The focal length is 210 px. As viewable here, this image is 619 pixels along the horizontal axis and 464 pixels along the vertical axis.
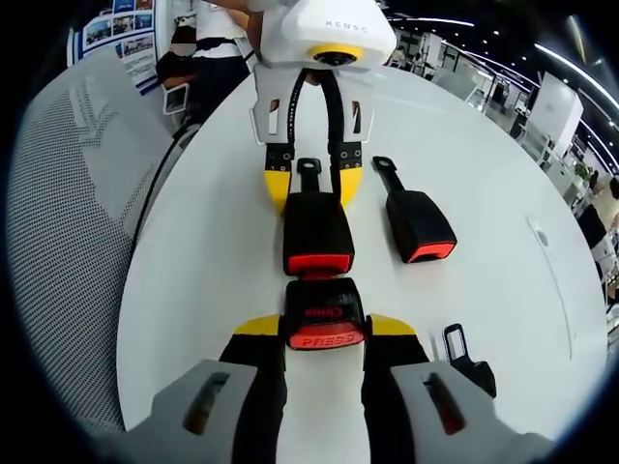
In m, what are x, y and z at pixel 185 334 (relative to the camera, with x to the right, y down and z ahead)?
(-0.097, 0.078, 0.114)

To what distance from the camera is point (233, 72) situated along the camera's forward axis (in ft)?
2.35

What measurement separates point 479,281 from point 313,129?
0.31 meters

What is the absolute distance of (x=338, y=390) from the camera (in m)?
0.10

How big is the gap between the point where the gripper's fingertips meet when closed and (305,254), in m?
0.05

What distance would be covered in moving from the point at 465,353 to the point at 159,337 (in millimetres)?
240

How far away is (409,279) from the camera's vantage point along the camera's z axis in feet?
0.52

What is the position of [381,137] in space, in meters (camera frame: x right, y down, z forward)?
(0.108, -0.152, 0.303)

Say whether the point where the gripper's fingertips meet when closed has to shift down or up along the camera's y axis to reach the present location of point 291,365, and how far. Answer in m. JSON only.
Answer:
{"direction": "down", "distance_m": 0.028}

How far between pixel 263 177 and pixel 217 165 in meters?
0.07

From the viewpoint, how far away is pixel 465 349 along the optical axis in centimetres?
11.0

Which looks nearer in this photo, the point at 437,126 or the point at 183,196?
the point at 183,196

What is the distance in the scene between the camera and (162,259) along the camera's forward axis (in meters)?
0.15

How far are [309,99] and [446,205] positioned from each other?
37.4 cm

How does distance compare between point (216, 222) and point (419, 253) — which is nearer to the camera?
point (419, 253)

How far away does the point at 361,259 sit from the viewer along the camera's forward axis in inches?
6.58

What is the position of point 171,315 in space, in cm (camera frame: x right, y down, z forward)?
(-11.3, 6.7, 12.1)

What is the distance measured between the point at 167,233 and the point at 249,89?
493mm

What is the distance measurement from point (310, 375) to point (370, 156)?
26.3cm

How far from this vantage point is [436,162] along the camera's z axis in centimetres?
27.7

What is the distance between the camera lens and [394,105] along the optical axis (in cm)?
42.7

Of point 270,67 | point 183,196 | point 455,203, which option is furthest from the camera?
point 455,203

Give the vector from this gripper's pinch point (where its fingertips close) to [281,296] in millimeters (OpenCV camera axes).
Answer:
(-29, -13, 18)

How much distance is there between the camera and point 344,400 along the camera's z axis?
0.324 feet

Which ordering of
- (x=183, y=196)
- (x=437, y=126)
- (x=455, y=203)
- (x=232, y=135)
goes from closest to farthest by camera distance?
1. (x=183, y=196)
2. (x=455, y=203)
3. (x=232, y=135)
4. (x=437, y=126)

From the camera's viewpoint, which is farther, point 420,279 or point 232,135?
point 232,135

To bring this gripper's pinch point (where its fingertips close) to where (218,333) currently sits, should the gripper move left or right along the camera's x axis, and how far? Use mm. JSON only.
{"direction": "left", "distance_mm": 74}
